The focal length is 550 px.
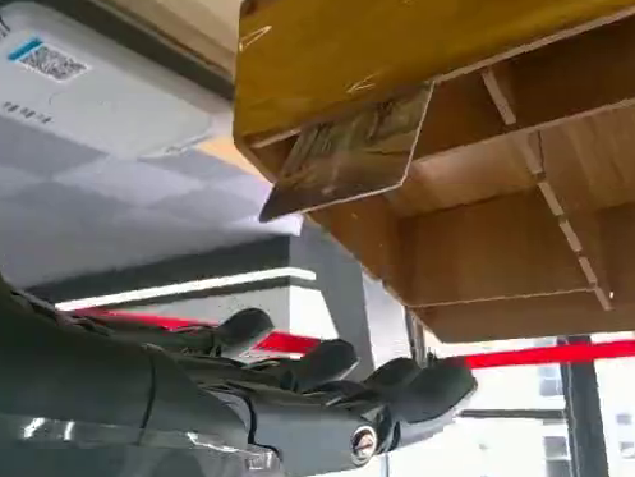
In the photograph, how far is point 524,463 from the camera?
3.329 m

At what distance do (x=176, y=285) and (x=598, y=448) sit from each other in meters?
2.614

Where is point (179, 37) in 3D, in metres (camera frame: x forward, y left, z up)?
(0.258, 0.065, 0.094)

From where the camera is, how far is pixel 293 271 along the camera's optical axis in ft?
10.466

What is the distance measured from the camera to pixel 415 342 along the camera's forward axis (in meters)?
1.615

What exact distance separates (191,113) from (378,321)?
1185mm

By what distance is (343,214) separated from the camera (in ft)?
0.876

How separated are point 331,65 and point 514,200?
130 millimetres

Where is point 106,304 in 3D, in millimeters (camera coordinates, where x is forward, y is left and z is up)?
(3787, 1427, -449)

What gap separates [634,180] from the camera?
0.250 metres

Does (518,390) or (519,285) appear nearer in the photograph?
(519,285)

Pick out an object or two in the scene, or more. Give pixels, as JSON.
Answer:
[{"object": "card", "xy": [353, 150]}]

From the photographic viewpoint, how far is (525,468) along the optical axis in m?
3.325

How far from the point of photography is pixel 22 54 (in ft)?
0.726

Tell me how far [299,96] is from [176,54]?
0.087 metres

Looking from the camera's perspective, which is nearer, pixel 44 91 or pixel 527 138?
pixel 527 138

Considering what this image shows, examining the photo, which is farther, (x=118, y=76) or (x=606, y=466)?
(x=606, y=466)

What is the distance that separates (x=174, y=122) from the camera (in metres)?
0.279
